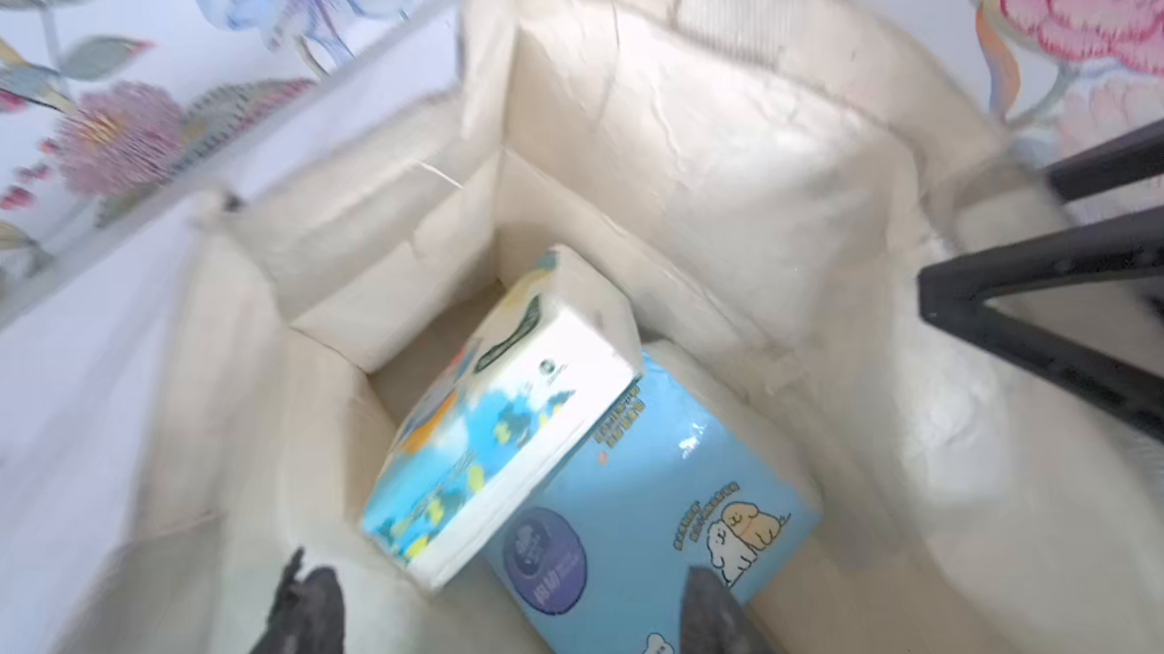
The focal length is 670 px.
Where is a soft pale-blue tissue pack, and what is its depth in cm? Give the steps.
Position in the image: (684, 486)
Edge pixels: (555, 651), (752, 411)
Apparent size = √((752 − 555)² + (651 − 411)²) = 310 px
Real size ≈ 13.8 cm
Distance = focal length × real size ÷ apparent size = 670 × 13.8 ÷ 310 = 29.8 cm
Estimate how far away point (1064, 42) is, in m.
0.457
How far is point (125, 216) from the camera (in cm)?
50.0
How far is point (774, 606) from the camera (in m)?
0.339
